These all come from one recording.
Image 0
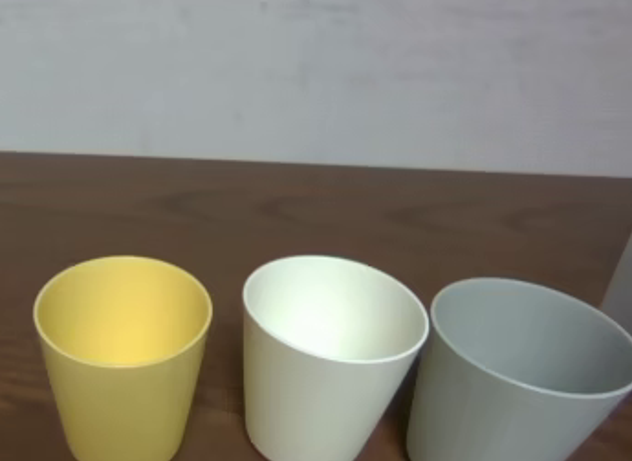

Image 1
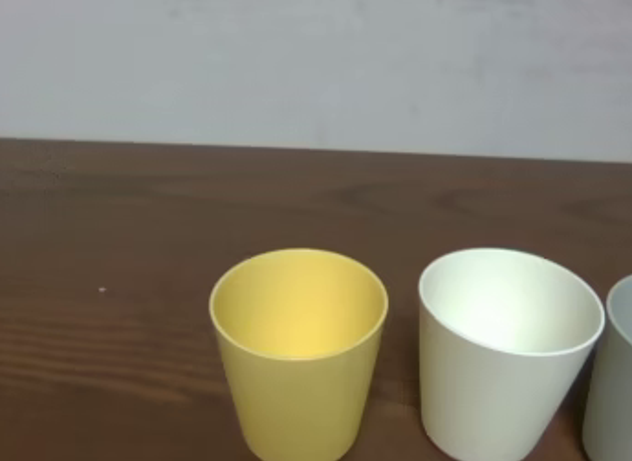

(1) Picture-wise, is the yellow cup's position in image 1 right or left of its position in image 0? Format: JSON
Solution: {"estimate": "right"}
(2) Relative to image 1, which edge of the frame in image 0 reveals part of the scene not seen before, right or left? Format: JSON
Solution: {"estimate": "right"}
